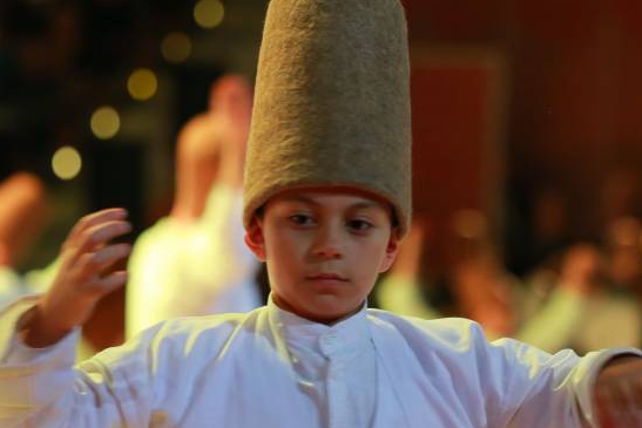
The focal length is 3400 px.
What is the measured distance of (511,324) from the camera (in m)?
14.7

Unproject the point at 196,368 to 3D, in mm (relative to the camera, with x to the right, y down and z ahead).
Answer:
(-186, 232, 5089)

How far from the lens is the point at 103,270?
4.58 metres

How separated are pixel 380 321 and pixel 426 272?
46.4ft

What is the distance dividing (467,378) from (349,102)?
1.65 feet

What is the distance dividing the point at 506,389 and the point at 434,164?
17.9 meters

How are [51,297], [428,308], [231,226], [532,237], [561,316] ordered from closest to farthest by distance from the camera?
[51,297], [231,226], [561,316], [428,308], [532,237]

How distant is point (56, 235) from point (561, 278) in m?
3.07

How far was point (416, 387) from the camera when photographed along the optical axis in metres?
5.26

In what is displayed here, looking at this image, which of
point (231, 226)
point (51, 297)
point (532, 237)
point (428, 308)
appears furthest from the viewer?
point (532, 237)

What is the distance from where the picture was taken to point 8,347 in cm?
452

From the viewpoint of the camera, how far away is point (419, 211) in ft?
75.5

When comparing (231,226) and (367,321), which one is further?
(231,226)

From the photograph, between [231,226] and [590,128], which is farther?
[590,128]

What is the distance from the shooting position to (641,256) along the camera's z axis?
62.0 ft

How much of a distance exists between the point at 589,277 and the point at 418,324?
10.7 m

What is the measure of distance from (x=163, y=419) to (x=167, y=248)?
5.01 meters

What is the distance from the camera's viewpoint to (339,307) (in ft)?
17.1

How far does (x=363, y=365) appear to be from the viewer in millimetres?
5216

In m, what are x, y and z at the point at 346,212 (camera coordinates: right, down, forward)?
(0.04, 0.00, 5.16)

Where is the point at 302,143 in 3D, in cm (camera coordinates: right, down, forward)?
(-3, -11, 509)

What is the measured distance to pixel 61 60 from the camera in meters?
19.5
